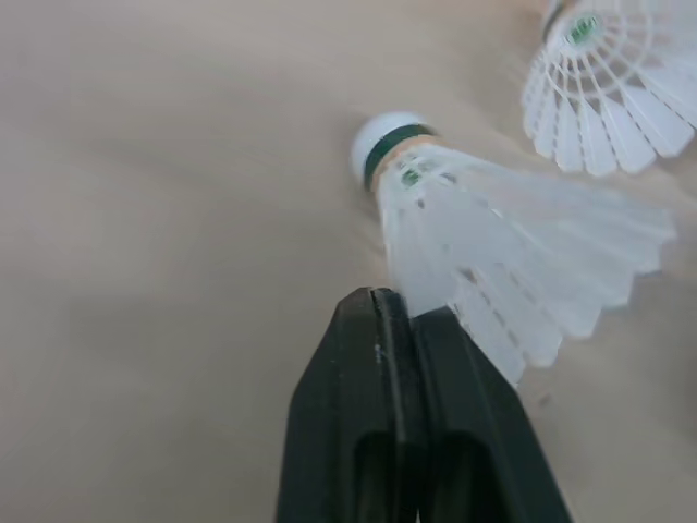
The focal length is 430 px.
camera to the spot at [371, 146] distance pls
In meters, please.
0.121 m.
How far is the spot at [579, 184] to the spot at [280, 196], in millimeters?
95 mm.
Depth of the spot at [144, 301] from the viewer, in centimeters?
9.9 cm.
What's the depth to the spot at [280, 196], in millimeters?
121 mm.
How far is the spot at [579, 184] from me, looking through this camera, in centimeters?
13.7 cm.
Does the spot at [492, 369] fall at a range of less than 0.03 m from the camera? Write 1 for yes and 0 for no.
0
